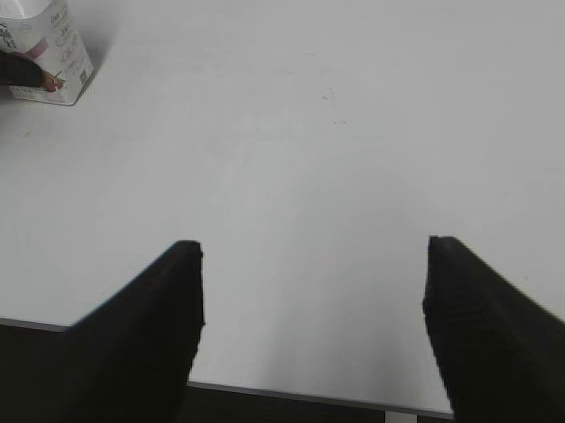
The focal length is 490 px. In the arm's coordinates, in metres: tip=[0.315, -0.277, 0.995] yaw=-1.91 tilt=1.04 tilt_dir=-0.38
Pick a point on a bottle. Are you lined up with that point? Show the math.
Bottle: at (44, 45)
Spot straight below the gripper: (288, 421)
Error right in the image: about -0.201 m
Error up in the image: about 0.263 m
Image right, in the arm's axes = (cos(yaw), sin(yaw)) = (cos(-1.91), sin(-1.91)) = (-0.333, -0.943)
Image up, in the arm's axes = (-sin(yaw), cos(yaw)) = (0.943, -0.333)
Move = error right * image right + error up * image up = -0.201 * (-0.333, -0.943) + 0.263 * (0.943, -0.333) = (0.315, 0.102) m
Goal = tip + move = (0.315, -0.277) + (0.315, 0.102) = (0.630, -0.175) m
Distance to move = sqrt(0.315^2 + 0.102^2) = 0.331 m
Lined up (within 0.02 m)? 0.331 >= 0.02, so no
